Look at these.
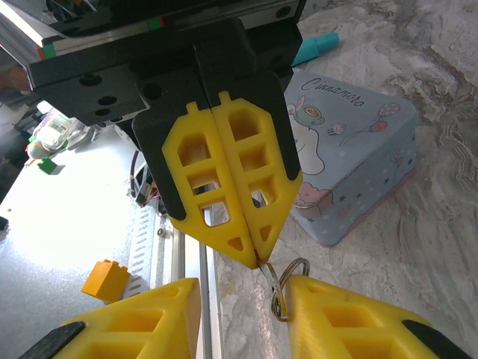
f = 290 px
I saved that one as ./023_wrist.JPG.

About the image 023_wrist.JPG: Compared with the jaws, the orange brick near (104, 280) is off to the left.
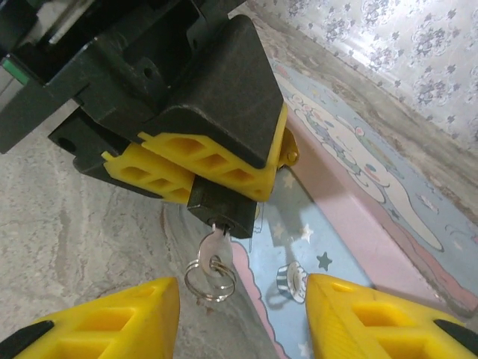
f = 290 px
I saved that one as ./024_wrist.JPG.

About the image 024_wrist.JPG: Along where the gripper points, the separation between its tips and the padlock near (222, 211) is 2.4 cm.
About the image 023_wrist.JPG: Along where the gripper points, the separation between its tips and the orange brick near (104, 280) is 18.6 cm.
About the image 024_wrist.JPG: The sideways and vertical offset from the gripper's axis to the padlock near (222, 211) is 0.8 cm to the left and 1.5 cm up.
